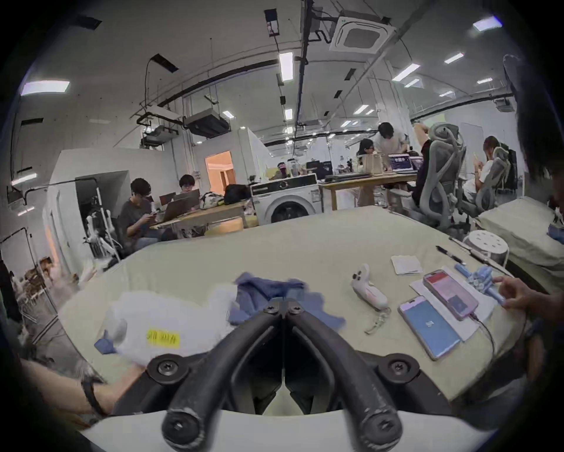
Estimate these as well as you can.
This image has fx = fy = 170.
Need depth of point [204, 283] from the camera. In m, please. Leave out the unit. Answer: 0.53
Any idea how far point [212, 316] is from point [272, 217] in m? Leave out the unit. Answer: 1.19
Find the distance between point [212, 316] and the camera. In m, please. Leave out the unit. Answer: 0.37
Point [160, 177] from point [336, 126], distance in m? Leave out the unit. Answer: 8.45
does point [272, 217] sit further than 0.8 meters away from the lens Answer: yes
